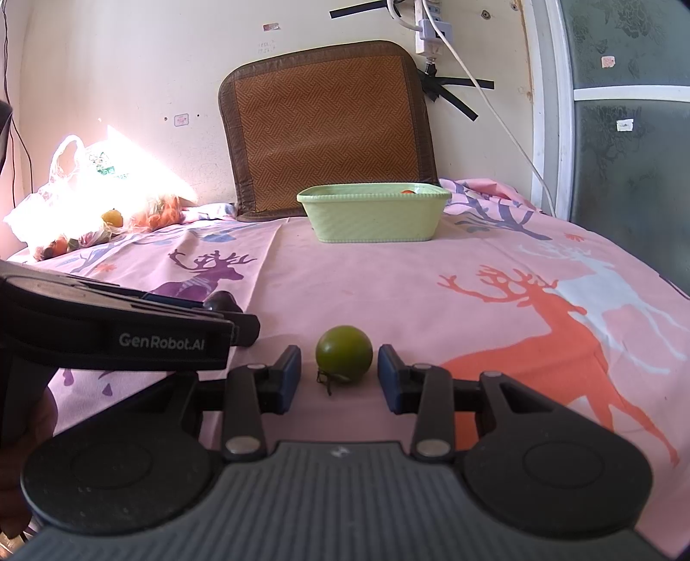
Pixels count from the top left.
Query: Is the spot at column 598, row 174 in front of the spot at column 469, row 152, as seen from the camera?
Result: Yes
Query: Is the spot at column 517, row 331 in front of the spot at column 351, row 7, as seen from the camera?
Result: Yes
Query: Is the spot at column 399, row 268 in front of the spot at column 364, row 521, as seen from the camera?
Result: No
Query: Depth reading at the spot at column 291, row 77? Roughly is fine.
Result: Somewhere near 0.52 m.
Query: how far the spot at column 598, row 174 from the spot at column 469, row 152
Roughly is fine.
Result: I'd say 0.27 m.
